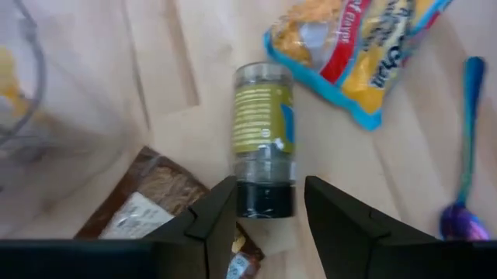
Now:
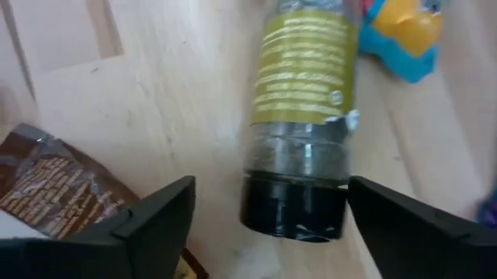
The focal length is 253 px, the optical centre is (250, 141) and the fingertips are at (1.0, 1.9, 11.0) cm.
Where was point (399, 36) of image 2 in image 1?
[357, 99]
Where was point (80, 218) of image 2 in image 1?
[182, 200]
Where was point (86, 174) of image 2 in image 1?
[183, 177]
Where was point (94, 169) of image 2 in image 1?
[186, 174]
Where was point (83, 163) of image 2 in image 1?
[179, 170]
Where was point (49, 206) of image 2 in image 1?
[164, 193]
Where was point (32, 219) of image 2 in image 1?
[156, 199]
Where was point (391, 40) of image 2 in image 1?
[353, 101]
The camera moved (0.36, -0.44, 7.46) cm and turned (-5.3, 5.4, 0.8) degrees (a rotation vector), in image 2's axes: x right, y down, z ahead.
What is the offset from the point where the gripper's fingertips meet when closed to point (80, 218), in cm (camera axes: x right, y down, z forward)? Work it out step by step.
Match in image 1: (182, 200)
Lens distortion: small
Without the rotation = (182, 200) rotated by (5.3, -5.4, -0.8) degrees = (158, 178)
Parallax in x = 158 - 80 = 78 px
Pixels from centre = 158 - 250 = -92 px
Depth = (focal length × move right - pixels from centre × move ahead) / parallax = (253 × 0.36 - (-92) × 7.46) / 78 = (91.08 - (-686.32)) / 78 = 777.4 / 78 = 10.0 cm
Right of the camera = (x - centre x) × depth / focal length = (80 - 250) × 10.0 / 253 = -6.7 cm
Down from the camera = (y - centre y) × depth / focal length = (218 - 141) × 10.0 / 253 = 3.0 cm
From the fingertips = (right, down, depth) - fingertips = (-6.7, 3.0, 10.0) - (1.0, 1.9, 11.0) = (-7.7, 1.1, -1.0) cm
Would closing now pinch that exact spot? no
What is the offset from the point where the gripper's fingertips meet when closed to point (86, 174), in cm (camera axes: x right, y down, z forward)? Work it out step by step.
Match in image 1: (183, 177)
Lens distortion: small
Without the rotation = (183, 177) rotated by (5.3, -5.4, -0.8) degrees = (158, 155)
Parallax in x = 158 - 86 = 72 px
Pixels from centre = 158 - 250 = -92 px
Depth = (focal length × move right - pixels from centre × move ahead) / parallax = (253 × 0.36 - (-92) × 7.46) / 72 = (91.08 - (-686.32)) / 72 = 777.4 / 72 = 10.8 cm
Right of the camera = (x - centre x) × depth / focal length = (86 - 250) × 10.8 / 253 = -7.0 cm
Down from the camera = (y - centre y) × depth / focal length = (174 - 141) × 10.8 / 253 = 1.4 cm
From the fingertips = (right, down, depth) - fingertips = (-7.0, 1.4, 10.8) - (1.0, 1.9, 11.0) = (-8.0, -0.5, -0.2) cm
Would closing now pinch that exact spot? no
